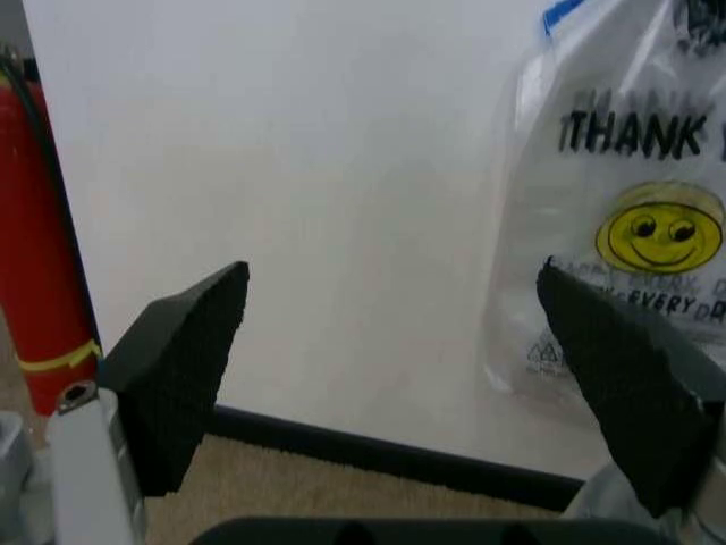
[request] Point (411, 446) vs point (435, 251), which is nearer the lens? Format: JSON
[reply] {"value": "point (435, 251)"}
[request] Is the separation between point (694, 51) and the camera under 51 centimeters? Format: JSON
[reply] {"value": true}
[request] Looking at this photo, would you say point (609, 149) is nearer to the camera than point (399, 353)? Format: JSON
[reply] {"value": true}
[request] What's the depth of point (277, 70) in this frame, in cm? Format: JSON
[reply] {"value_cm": 45.0}
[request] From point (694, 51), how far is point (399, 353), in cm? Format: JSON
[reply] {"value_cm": 41.0}
